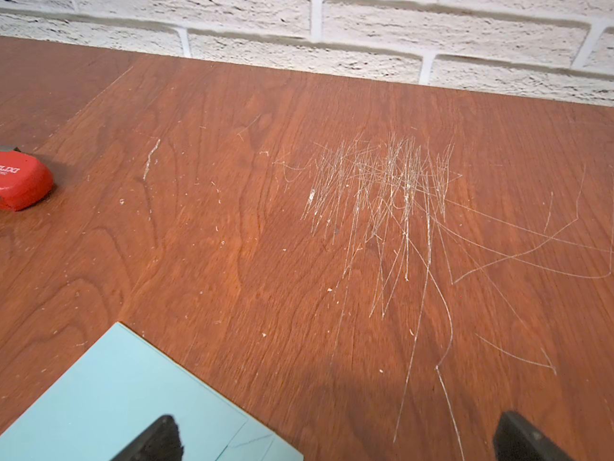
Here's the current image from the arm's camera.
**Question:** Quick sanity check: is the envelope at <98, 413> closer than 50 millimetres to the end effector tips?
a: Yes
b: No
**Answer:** b

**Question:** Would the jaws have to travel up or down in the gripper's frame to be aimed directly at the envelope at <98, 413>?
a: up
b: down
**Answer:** b

